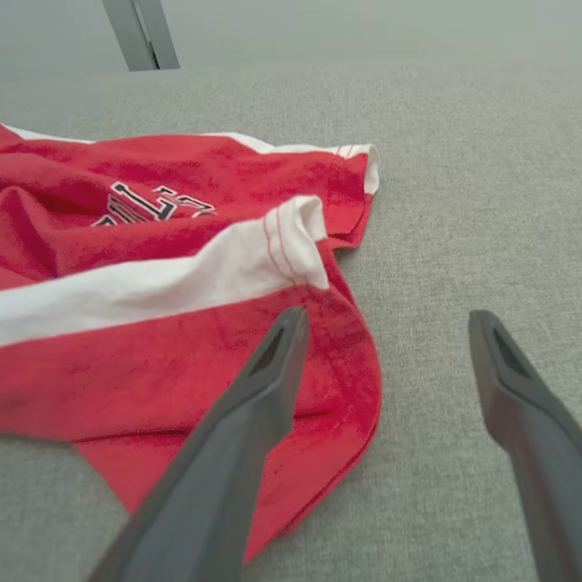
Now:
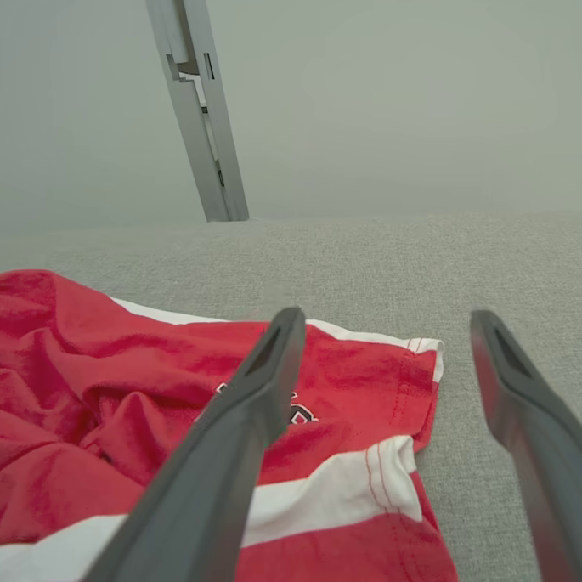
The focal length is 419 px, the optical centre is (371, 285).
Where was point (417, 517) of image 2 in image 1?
[324, 285]
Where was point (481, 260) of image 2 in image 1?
[431, 92]
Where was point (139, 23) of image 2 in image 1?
out of view
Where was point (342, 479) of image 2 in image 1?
[241, 250]
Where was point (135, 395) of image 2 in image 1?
[12, 190]
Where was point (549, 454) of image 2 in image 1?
on the gripper
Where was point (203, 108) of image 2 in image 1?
out of view
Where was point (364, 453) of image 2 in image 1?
[263, 219]
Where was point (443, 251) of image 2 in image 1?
[390, 85]
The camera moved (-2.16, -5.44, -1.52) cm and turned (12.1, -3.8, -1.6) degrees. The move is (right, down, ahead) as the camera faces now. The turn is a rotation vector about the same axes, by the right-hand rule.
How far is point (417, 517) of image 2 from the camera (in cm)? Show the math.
Match in image 1: (324, 285)
Lens distortion: small
Corrected for the turn = (324, 285) rotated by (-12.1, 3.8, 1.6) degrees = (350, 374)
Shift in y = 374 - 517 = -143 px
Pixels from centre = 374 - 285 = 89 px
Depth = (focal length * move down - pixels from centre * move ahead) / shift = (419 * (-5.44) - 89 * (-1.52)) / (-143) = (-2279.36 - (-135.28)) / (-143) = -2144.08 / (-143) = 15.0 cm
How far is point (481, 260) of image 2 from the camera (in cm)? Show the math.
Match in image 1: (431, 92)
Lens distortion: small
Corrected for the turn = (431, 92) rotated by (-12.1, 3.8, 1.6) degrees = (458, 192)
Shift in y = 192 - 260 = -68 px
Pixels from centre = 192 - 285 = -93 px
Depth = (focal length * move down - pixels from centre * move ahead) / shift = (419 * (-5.44) - (-93) * (-1.52)) / (-68) = (-2279.36 - 141.36) / (-68) = -2420.72 / (-68) = 35.6 cm
